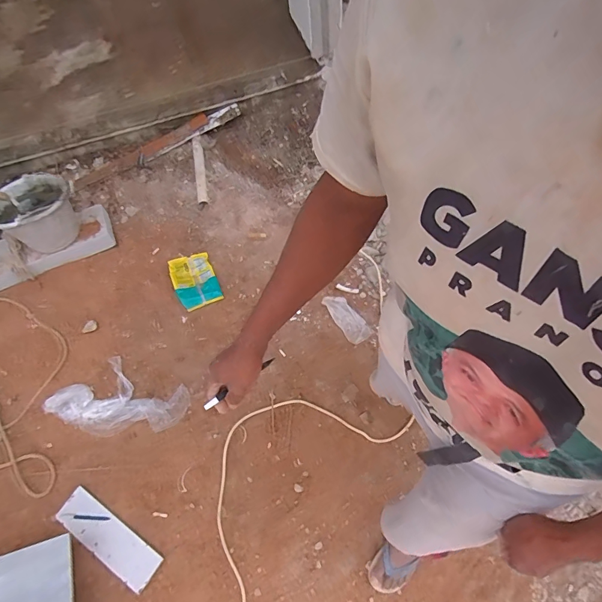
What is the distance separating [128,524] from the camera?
1.231 meters

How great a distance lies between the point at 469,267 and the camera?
0.240 m

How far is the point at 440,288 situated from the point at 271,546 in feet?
3.925

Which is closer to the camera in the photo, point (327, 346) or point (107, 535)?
point (107, 535)

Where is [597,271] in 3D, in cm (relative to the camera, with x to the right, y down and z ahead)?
(13.8, -1.4, 19.0)

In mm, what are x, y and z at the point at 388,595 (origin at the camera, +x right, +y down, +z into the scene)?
(244, 821, 1134)

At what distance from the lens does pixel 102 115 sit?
2.042m

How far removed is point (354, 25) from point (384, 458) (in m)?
1.243

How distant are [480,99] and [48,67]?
2.660 meters

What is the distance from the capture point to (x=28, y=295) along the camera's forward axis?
5.456ft

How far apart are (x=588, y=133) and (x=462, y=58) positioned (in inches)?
2.90

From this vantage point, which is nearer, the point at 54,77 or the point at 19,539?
the point at 19,539

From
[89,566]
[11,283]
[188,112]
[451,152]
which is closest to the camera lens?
[451,152]

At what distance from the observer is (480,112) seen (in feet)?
0.675

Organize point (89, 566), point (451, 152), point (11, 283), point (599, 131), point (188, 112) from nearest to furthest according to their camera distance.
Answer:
point (599, 131) < point (451, 152) < point (89, 566) < point (11, 283) < point (188, 112)

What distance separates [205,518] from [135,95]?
199.7cm

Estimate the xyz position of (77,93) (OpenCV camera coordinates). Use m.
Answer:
(-1.134, -1.051, 2.062)

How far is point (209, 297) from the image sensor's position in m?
1.624

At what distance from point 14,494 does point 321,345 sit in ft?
3.628

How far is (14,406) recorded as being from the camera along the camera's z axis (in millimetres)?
1437

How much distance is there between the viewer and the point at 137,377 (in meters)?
1.481

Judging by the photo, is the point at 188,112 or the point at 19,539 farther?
the point at 188,112

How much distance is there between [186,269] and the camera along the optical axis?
5.409 ft
